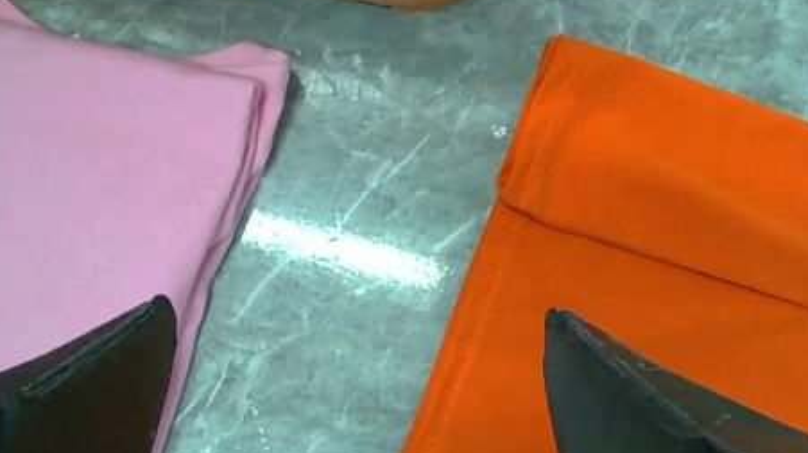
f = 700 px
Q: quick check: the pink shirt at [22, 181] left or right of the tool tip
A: left
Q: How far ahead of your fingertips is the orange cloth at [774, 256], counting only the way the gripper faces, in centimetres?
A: about 11.9 centimetres
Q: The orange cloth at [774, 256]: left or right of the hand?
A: right
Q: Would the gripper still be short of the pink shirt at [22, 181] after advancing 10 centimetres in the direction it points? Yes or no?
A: yes
